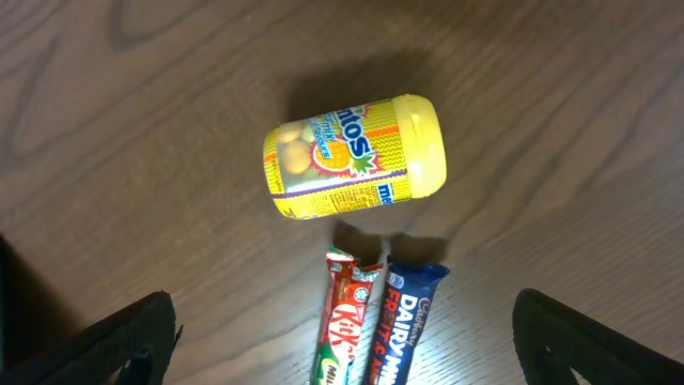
**Measure the sideways offset of the KitKat bar located at <353, 277> from the jaws. [cm] Leave out the unit. Count right as positive.**
+0.8

**How much reach is still needed along the approach axis to get level with the KitKat bar located at <353, 277>? [cm] Leave out the unit.**
10.6

